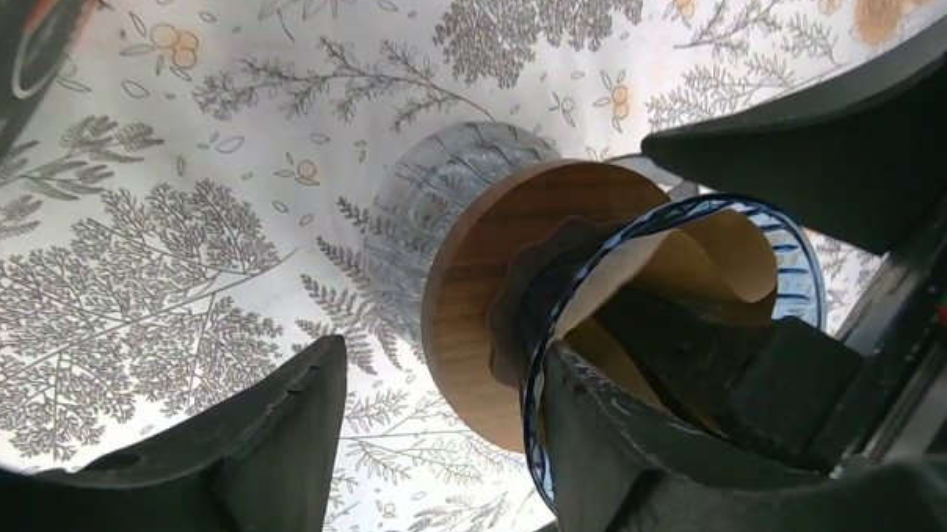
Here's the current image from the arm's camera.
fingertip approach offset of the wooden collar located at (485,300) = 32 millimeters
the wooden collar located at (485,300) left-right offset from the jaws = right: 13 millimeters
